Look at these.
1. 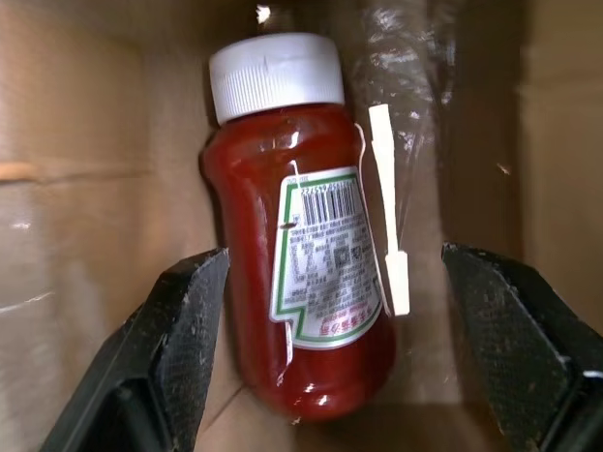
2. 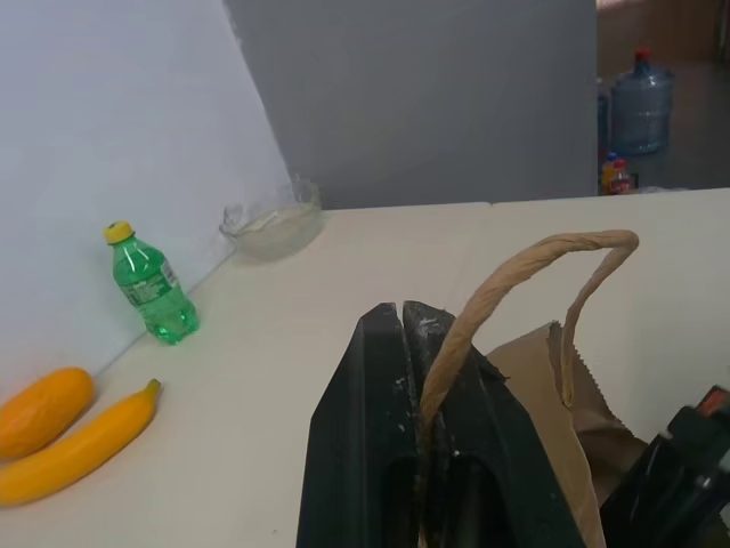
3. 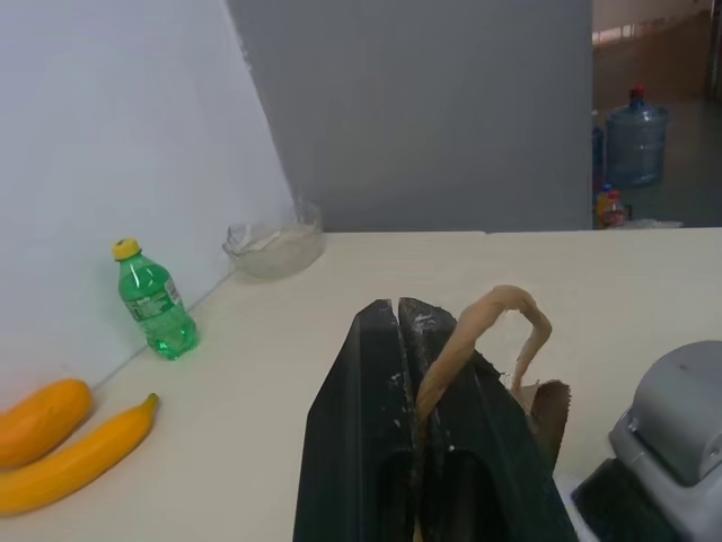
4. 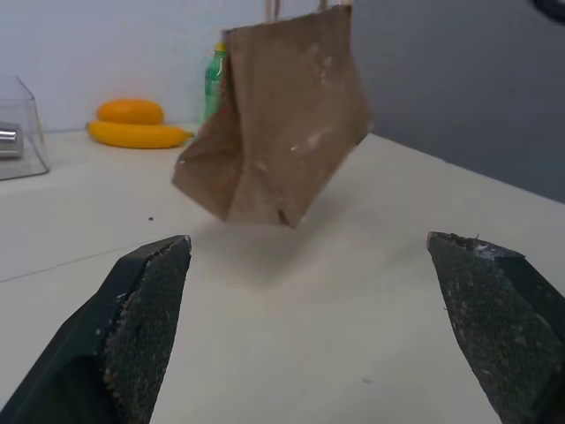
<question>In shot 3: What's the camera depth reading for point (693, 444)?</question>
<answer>16.8 centimetres</answer>
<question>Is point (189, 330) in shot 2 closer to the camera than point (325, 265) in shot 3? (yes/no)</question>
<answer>yes</answer>
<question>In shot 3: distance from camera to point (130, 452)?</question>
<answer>44.9 centimetres</answer>
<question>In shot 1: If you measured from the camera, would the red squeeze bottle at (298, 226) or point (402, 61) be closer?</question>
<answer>the red squeeze bottle at (298, 226)</answer>
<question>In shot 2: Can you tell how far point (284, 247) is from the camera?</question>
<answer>69.1 centimetres</answer>
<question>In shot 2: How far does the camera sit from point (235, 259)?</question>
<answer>74.3 centimetres</answer>
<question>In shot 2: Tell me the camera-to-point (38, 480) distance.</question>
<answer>41.0 centimetres</answer>
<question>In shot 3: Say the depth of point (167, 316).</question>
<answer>56.4 centimetres</answer>
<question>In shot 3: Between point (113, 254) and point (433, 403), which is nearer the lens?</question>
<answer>point (433, 403)</answer>
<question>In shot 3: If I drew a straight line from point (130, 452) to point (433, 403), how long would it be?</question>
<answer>48.8 centimetres</answer>
